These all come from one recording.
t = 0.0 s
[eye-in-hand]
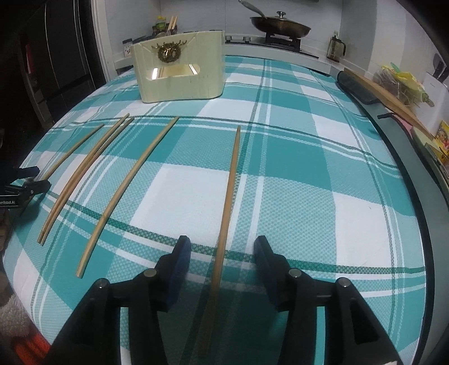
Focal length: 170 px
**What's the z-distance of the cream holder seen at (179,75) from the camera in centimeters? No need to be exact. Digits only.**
23

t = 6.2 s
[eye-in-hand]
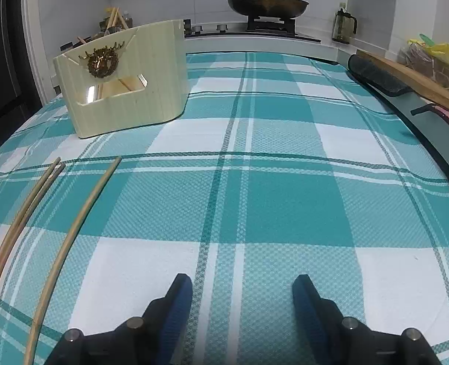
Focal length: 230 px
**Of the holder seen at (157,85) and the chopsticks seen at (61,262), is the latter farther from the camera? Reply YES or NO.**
NO.

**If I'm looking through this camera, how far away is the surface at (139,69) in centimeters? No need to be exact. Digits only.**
22

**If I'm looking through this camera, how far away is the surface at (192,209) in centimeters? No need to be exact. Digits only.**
16

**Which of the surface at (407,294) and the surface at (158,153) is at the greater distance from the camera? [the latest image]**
surface at (158,153)

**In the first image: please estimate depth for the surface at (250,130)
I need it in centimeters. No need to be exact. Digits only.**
21

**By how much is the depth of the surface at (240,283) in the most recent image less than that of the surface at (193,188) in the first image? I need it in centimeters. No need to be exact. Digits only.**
4

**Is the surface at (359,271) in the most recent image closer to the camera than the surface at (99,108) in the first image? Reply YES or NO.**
YES.

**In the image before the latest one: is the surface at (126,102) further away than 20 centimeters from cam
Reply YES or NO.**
YES.

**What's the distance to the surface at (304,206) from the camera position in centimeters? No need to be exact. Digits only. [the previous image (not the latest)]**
14

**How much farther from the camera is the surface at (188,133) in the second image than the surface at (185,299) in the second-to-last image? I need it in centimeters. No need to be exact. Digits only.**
14

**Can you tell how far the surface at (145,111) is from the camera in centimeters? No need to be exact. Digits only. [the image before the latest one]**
25

